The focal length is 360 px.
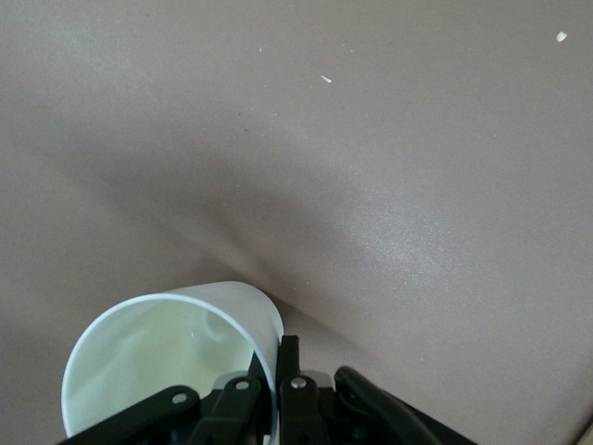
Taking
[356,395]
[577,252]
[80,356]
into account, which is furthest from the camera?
[577,252]

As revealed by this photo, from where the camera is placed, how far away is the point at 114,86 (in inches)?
7.53

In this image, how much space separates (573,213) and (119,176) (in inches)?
9.56

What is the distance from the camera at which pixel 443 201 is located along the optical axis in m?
0.189

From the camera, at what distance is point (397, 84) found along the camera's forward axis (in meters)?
0.187

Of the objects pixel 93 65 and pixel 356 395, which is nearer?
pixel 356 395

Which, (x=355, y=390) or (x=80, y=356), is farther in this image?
(x=80, y=356)

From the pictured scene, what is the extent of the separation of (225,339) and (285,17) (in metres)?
0.179

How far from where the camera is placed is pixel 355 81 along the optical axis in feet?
0.616

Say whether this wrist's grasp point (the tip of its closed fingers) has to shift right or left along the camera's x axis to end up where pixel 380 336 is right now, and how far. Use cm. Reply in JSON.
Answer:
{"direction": "right", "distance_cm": 5.5}

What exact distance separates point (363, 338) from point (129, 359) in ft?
0.383

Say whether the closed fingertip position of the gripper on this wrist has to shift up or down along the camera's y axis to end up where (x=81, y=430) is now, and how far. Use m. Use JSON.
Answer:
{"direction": "down", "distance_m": 0.020}

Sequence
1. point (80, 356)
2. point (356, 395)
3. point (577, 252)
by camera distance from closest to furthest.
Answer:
point (356, 395) < point (80, 356) < point (577, 252)

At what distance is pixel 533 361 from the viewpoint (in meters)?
0.192

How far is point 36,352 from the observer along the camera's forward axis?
199mm

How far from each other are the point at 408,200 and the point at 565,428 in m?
0.150

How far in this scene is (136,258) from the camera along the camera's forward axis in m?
0.195

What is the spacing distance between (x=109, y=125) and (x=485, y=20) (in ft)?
0.676

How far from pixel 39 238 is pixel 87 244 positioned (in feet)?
0.090

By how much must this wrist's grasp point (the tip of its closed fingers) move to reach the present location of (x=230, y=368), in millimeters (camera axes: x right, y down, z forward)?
(-28, 22, 38)

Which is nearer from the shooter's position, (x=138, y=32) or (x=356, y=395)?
(x=356, y=395)

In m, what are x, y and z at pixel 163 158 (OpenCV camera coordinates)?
(-0.073, -0.035, 0.192)

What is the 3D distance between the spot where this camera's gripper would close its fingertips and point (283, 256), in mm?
51

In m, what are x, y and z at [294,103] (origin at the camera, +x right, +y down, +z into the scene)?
(-0.002, -0.064, 0.189)

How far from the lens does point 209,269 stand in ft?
0.637

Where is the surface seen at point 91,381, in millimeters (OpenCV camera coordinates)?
(-84, 64, 145)

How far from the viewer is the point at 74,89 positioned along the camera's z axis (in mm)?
192
